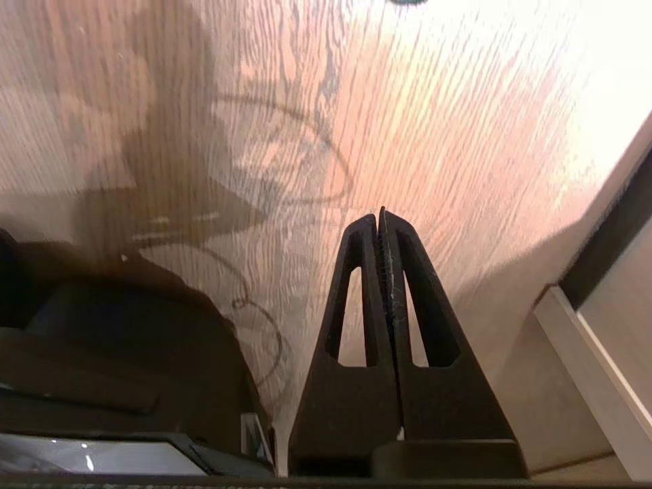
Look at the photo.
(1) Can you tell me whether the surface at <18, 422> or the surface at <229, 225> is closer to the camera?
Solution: the surface at <18, 422>
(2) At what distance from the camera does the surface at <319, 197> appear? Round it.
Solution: 19 inches
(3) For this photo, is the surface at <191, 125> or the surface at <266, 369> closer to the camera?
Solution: the surface at <191, 125>
